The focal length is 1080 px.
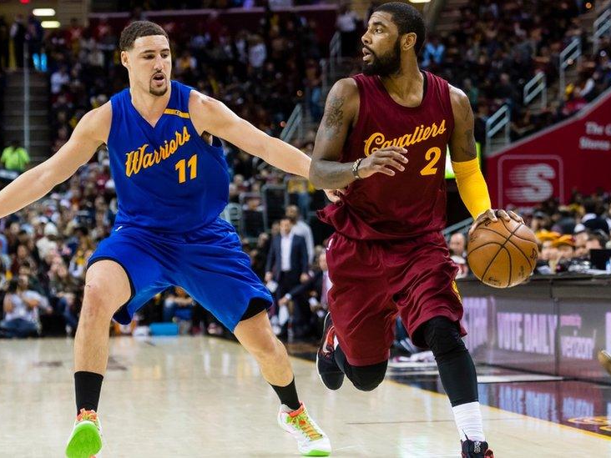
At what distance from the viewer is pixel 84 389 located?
4974 millimetres

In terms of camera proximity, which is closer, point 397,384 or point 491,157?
point 397,384

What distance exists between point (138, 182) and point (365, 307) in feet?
4.47

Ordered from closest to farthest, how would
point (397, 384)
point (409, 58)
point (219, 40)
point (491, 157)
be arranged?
1. point (409, 58)
2. point (397, 384)
3. point (491, 157)
4. point (219, 40)

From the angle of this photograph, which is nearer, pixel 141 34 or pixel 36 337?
pixel 141 34

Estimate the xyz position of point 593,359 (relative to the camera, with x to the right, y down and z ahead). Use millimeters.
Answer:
(2425, 1106, 9202)

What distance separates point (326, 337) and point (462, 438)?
1.45 m

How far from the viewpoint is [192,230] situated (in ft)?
18.3

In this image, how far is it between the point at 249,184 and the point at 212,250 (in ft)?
52.2

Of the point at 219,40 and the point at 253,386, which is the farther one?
the point at 219,40

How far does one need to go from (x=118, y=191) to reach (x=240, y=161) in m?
16.8

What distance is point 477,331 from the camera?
11.4m

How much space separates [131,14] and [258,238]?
11795 millimetres

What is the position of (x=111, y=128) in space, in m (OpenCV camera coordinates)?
(-0.99, -0.51, 5.52)

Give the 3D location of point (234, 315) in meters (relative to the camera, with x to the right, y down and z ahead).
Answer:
(-0.36, 0.44, 5.51)

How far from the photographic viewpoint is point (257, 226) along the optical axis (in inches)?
779

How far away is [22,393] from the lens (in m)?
8.94

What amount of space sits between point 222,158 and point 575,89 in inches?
726

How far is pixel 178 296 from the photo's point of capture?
18.6 metres

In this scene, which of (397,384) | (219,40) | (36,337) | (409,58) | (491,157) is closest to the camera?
(409,58)

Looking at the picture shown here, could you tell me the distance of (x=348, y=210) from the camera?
16.9 ft

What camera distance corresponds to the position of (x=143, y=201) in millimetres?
5519

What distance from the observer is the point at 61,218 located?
65.7 ft
